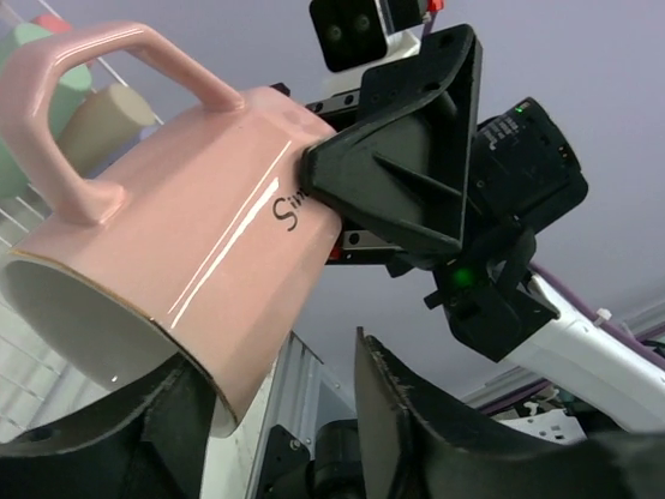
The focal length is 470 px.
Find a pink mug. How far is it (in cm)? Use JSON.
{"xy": [192, 251], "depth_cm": 11.8}
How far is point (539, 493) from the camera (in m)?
0.043
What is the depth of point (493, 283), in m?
0.306
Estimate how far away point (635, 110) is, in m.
0.558
